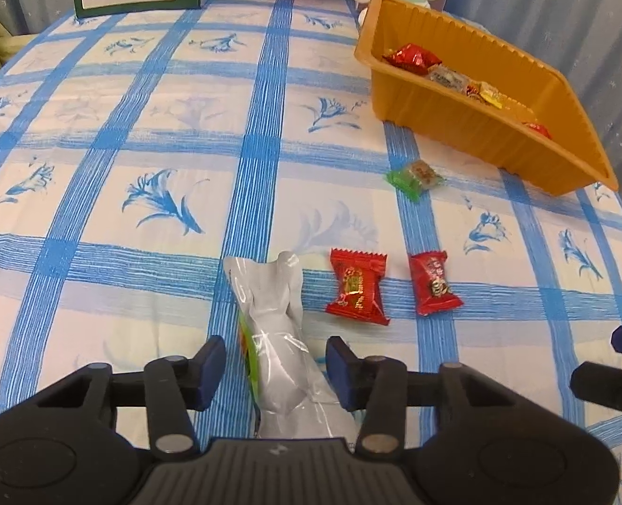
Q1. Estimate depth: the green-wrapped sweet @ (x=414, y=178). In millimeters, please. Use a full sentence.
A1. The z-distance from the camera to the green-wrapped sweet @ (x=414, y=178) is 243 mm.

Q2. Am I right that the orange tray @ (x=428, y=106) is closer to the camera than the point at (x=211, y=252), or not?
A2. no

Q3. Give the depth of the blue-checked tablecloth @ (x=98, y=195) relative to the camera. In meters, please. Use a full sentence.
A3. The camera sees the blue-checked tablecloth @ (x=98, y=195) at a depth of 0.206 m.

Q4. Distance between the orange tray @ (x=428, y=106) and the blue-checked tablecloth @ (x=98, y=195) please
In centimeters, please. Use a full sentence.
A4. The estimated distance from the blue-checked tablecloth @ (x=98, y=195) to the orange tray @ (x=428, y=106) is 25.6 cm.

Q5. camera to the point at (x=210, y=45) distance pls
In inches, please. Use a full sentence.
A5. Looking through the camera, the point at (x=210, y=45) is about 12.8 in away.

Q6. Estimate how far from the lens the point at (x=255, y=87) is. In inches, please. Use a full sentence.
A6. From where the picture was taken, the point at (x=255, y=87) is about 11.5 in away.

